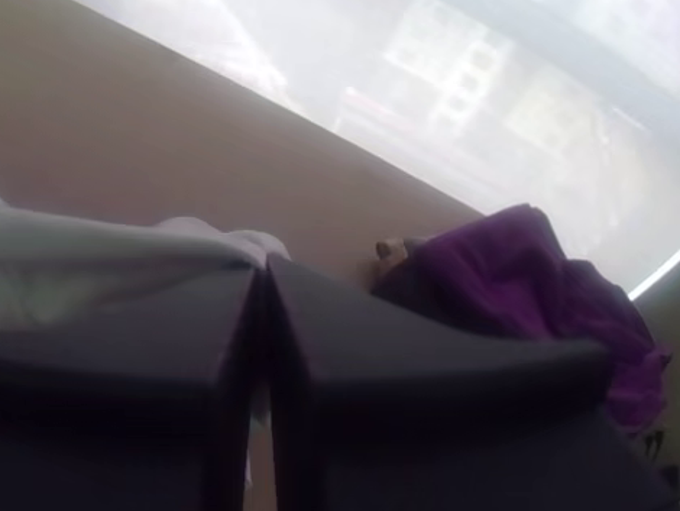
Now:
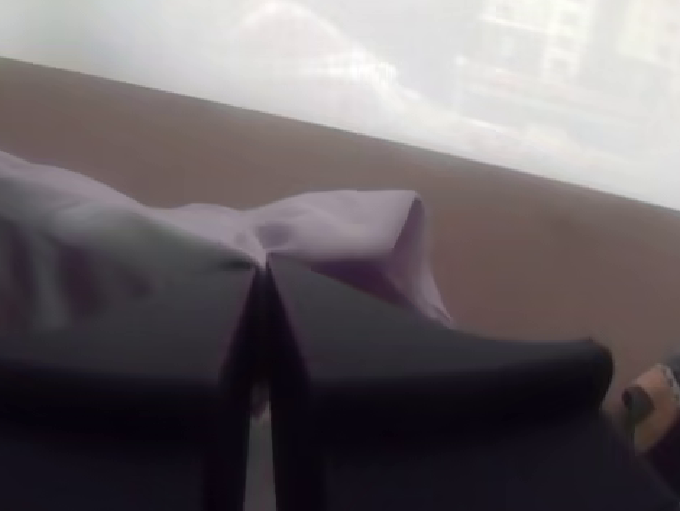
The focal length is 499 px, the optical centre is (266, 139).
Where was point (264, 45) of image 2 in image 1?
[211, 30]
